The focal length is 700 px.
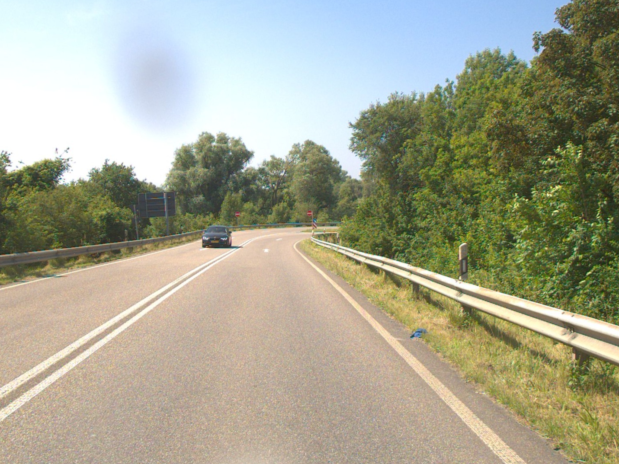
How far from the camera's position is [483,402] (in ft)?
20.9

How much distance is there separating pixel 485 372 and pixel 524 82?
3051 centimetres

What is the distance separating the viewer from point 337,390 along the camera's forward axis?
21.7ft

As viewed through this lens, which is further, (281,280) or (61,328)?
(281,280)

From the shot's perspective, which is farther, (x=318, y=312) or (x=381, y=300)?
(x=381, y=300)

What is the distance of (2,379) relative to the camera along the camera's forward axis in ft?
22.1

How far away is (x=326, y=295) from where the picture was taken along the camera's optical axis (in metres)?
15.3

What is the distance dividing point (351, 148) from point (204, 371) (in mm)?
63362

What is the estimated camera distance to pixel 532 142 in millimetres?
22088

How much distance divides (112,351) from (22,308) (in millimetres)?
4999

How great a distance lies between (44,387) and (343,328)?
515 centimetres

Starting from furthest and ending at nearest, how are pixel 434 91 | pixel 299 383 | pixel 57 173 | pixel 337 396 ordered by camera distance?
pixel 434 91
pixel 57 173
pixel 299 383
pixel 337 396

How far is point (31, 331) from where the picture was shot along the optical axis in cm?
988

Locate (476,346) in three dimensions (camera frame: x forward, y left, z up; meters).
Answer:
(8.58, -2.03, -1.32)

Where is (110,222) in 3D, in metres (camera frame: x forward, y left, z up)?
(54.73, 15.73, 0.70)

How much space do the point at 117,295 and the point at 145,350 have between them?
670cm

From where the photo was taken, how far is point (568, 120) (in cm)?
2177

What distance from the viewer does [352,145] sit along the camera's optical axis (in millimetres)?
69636

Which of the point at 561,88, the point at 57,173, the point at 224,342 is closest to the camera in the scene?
the point at 224,342

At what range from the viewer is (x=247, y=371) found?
734 centimetres

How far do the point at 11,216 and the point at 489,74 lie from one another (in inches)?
1676

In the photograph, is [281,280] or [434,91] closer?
[281,280]

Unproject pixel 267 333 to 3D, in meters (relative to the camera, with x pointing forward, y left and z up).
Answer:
(9.90, 0.59, -1.37)
